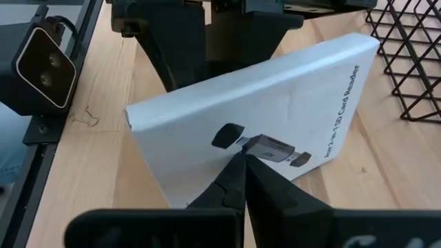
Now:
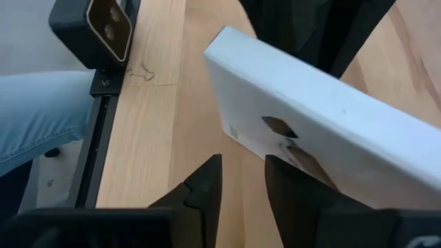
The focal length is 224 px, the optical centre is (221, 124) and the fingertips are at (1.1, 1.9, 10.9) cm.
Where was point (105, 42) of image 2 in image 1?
[40, 90]
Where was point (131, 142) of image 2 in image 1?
[69, 194]
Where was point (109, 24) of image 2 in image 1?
[47, 70]
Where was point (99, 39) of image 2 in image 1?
[32, 87]
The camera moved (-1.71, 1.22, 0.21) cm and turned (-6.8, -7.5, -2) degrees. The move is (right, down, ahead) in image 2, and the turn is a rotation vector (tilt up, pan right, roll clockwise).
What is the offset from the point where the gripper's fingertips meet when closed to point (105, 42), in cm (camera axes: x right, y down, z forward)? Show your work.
Match in image 1: (40, 90)
Lens distortion: small
Without the rotation = (40, 90) rotated by (6.8, 7.5, 2) degrees = (82, 61)
Shift in x = 82 − 105 = -23 px
Pixels from centre = 82 − 221 = -139 px
Depth = (focal length × move right − pixels from centre × move ahead) ÷ shift = (224 × (-1.71) − (-139) × 0.21) ÷ (-23) = (-383.04 − (-29.19)) ÷ (-23) = -353.85 ÷ (-23) = 15.4 cm
Right of the camera = (x − centre x) × depth ÷ focal length = (105 − 221) × 15.4 ÷ 224 = -8.0 cm
Down from the camera = (y − centre y) × depth ÷ focal length = (42 − 124) × 15.4 ÷ 224 = -5.6 cm
Offset = (right, down, depth) − fingertips = (-8.0, -5.6, 15.4) − (1.1, 1.9, 10.9) = (-9.1, -7.5, 4.5) cm
Between the fingers? no
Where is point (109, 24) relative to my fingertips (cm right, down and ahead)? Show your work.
Match in image 1: (47, 70)
Lens distortion: small, but the shift is too small to rely on once the turn is undone
Estimated depth ≈ 15.6 cm
Right of the camera ≈ -7.9 cm
Down from the camera ≈ -7.1 cm
Offset = (right, down, depth) − fingertips = (-7.9, -7.1, 15.6) − (1.1, 1.9, 10.9) = (-9.0, -9.0, 4.7) cm
Between the fingers? no
